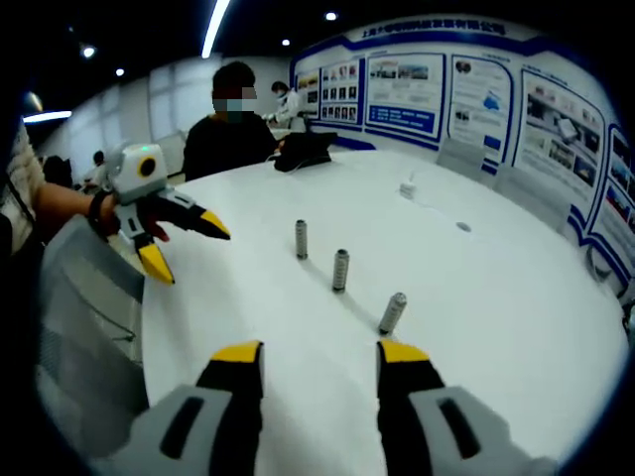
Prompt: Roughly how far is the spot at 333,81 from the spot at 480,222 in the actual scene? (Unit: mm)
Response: 3447 mm

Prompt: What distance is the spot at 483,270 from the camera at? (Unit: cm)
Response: 27.1 cm

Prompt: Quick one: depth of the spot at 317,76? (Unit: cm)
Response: 288.5 cm

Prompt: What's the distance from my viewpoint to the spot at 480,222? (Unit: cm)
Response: 41.1 cm

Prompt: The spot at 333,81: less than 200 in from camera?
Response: Yes

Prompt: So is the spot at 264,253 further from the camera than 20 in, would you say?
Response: No

